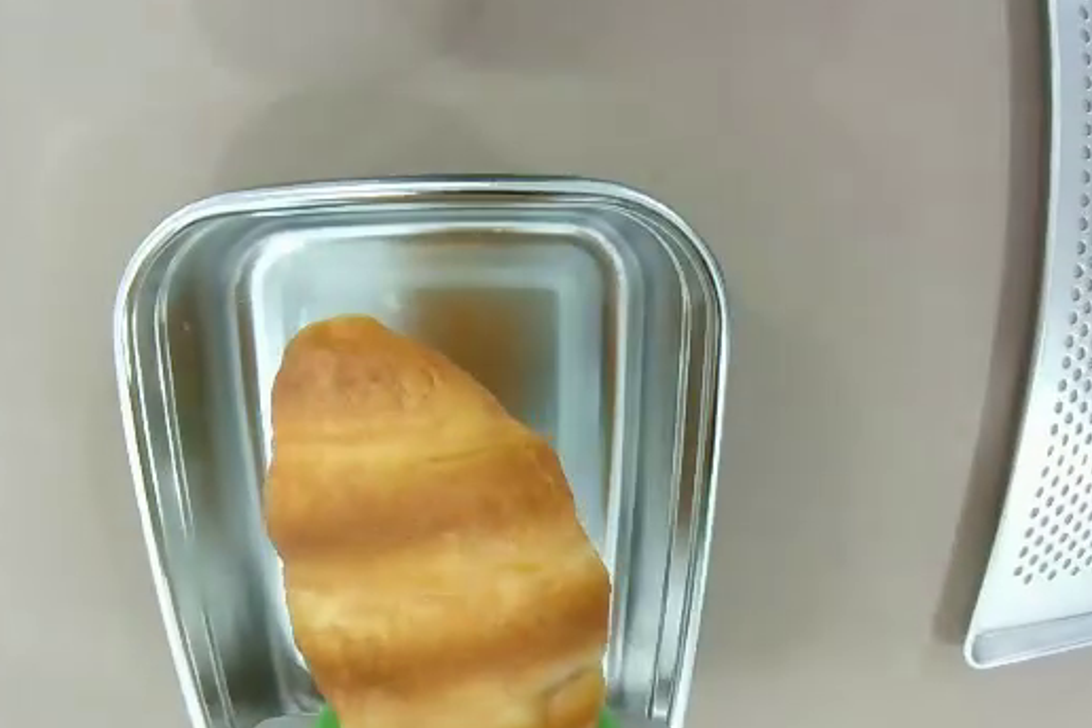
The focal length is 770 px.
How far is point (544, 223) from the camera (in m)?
0.190
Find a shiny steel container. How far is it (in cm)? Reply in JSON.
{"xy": [568, 290], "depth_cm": 19.8}
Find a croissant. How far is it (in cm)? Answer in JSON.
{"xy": [445, 576], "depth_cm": 10.0}
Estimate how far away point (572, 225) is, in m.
0.190
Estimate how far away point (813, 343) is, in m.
0.207
